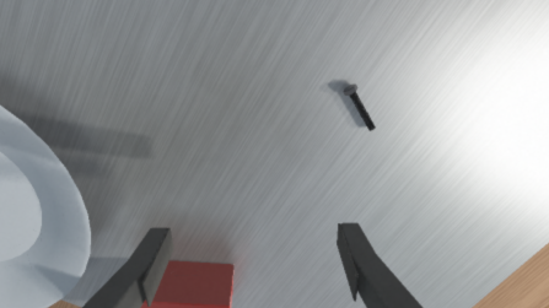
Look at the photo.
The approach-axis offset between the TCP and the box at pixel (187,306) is 2.6 centimetres.
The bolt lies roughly 10.4 centimetres from the fingertips.
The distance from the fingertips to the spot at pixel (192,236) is 9.9 centimetres.
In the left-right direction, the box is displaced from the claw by 4.8 centimetres to the left.
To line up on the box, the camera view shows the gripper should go down.
